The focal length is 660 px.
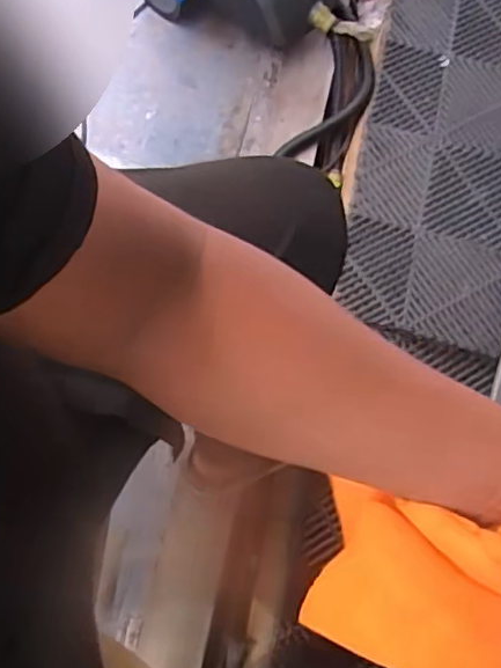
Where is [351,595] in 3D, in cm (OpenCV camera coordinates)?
(6.9, 18.2, 46.5)

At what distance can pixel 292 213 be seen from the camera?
616 millimetres

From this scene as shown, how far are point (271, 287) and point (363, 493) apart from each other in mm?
213

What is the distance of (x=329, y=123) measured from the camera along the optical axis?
1236 millimetres

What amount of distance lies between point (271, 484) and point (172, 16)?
936 mm

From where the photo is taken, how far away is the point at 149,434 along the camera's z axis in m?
0.53

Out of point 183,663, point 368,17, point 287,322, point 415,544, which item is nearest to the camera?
point 287,322

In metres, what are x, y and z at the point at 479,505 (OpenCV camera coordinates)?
(0.126, 0.096, 0.380)

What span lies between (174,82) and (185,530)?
83.6cm

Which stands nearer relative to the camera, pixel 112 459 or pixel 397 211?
pixel 112 459

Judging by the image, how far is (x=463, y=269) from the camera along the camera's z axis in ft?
3.90

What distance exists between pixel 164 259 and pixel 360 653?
31.0cm

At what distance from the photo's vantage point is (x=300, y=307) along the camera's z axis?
362 millimetres

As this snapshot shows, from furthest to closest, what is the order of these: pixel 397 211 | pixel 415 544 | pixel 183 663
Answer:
pixel 397 211 > pixel 183 663 > pixel 415 544

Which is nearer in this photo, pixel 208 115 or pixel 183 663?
pixel 183 663

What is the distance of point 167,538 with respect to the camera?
0.99 metres

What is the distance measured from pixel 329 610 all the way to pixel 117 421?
204 mm

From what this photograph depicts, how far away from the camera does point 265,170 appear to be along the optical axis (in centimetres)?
60.0

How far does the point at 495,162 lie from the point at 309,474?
27.38 inches

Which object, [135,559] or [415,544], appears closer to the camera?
[415,544]

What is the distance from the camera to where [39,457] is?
0.44 m

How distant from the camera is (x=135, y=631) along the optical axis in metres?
0.93

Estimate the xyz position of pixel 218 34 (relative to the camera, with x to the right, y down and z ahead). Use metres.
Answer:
(-0.066, -0.585, 1.294)
